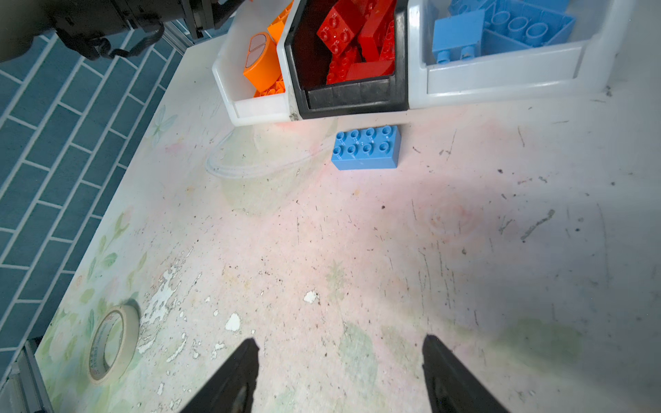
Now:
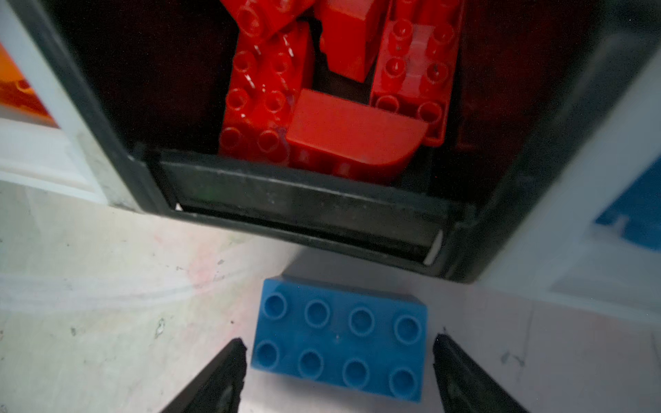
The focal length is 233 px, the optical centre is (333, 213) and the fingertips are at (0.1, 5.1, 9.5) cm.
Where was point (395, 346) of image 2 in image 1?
[381, 137]
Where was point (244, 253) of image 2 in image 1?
[330, 139]
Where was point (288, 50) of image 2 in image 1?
[348, 56]
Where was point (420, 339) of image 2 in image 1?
[391, 131]
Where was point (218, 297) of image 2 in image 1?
[320, 157]
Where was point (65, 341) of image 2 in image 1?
[265, 183]
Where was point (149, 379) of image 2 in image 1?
[293, 190]
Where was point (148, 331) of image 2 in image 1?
[293, 174]
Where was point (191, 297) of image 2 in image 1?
[310, 159]
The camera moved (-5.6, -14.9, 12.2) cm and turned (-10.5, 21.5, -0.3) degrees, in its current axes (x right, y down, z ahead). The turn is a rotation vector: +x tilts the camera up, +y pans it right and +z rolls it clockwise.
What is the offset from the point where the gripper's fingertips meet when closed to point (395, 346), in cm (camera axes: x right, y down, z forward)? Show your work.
Same point in image 1: (381, 137)
Lens distortion: small, but non-square pixels can throw off triangulation
Estimated depth ≈ 8.7 cm
Right of the camera ≈ 2.3 cm
Down from the camera ≈ 4.6 cm
From the fingertips = (right, down, depth) − fingertips = (2.3, 4.6, 8.7) − (0.1, 5.1, 9.5) = (2.2, -0.5, -0.8) cm
Between the fingers? maybe
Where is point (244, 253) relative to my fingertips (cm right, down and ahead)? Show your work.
Same point in image 1: (330, 139)
Lens distortion: small, but non-square pixels can throw off triangulation
Estimated depth ≈ 11.7 cm
Right of the camera ≈ -4.5 cm
Down from the camera ≈ 1.8 cm
From the fingertips = (right, down, depth) − fingertips = (-4.5, 1.8, 11.7) − (0.1, 5.1, 9.5) = (-4.6, -3.3, 2.2) cm
Between the fingers? no
